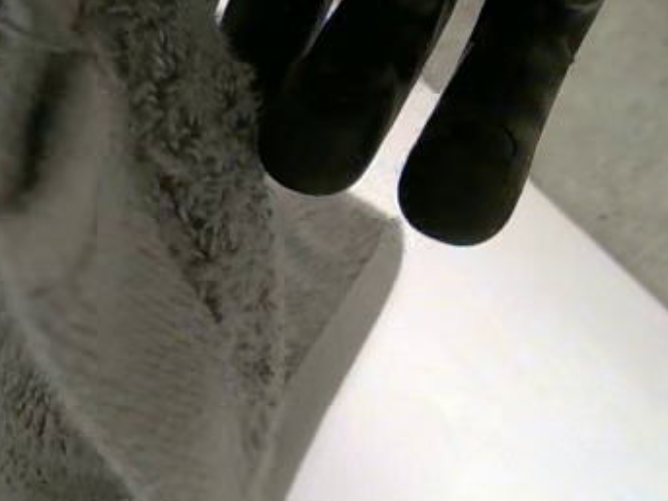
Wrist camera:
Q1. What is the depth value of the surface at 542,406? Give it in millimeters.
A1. 370

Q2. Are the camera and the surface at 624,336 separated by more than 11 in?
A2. yep

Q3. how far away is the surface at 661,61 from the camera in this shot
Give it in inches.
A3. 23.5

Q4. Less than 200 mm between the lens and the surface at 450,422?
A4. nope

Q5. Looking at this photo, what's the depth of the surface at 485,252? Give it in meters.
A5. 0.471

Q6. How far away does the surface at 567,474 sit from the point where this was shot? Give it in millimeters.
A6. 344

